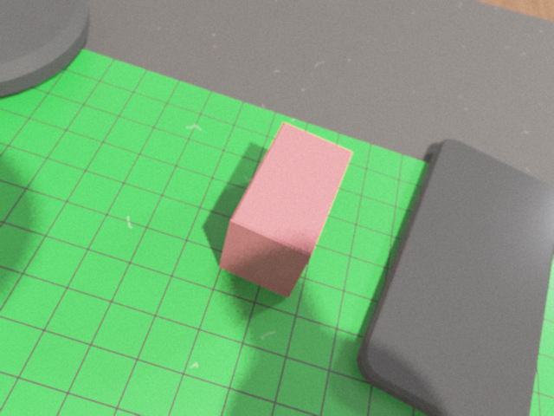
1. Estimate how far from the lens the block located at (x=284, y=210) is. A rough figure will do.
18 cm.
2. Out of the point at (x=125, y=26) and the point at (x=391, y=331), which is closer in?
The point at (x=391, y=331).
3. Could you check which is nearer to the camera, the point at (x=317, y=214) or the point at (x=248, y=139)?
The point at (x=317, y=214).
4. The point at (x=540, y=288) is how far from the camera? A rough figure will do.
23 cm.
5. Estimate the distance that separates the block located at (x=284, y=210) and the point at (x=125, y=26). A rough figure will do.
16 cm.
